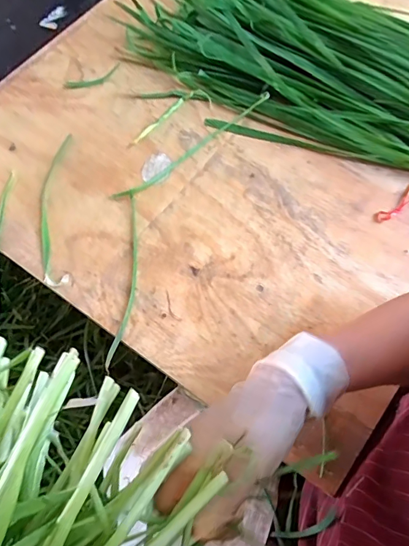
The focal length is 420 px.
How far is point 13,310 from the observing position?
87.4 cm

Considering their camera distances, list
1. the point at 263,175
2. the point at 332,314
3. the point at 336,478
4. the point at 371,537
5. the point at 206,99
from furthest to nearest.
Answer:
the point at 206,99
the point at 263,175
the point at 332,314
the point at 336,478
the point at 371,537

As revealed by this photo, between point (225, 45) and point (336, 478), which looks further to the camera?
point (225, 45)

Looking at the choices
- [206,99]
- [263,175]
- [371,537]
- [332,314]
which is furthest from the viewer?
[206,99]

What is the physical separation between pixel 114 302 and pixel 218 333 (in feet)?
0.367

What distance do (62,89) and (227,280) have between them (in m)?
0.348

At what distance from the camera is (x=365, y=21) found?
21.61 inches

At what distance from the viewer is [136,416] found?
0.729 m

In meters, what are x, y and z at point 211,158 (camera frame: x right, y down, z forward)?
(0.010, -0.129, 0.517)

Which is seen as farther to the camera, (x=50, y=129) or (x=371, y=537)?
(x=50, y=129)

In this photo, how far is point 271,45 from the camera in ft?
1.821

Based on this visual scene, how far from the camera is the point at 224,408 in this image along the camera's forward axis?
0.231 meters

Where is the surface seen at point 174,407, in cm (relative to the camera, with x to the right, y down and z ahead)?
(-3.4, 16.2, 47.7)

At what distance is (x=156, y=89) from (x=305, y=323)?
36.5 centimetres

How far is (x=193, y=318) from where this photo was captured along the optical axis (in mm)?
423

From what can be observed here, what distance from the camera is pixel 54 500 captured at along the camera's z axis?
17.9 centimetres

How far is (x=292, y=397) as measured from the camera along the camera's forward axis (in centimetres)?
23.7

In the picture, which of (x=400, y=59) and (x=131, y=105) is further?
(x=131, y=105)

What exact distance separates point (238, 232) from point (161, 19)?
1.107 feet

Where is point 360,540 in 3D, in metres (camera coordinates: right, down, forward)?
(0.096, 0.165, 0.233)

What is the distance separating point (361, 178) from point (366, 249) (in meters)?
0.096

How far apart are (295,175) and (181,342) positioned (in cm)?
23.9

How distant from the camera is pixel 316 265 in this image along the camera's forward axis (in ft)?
1.461
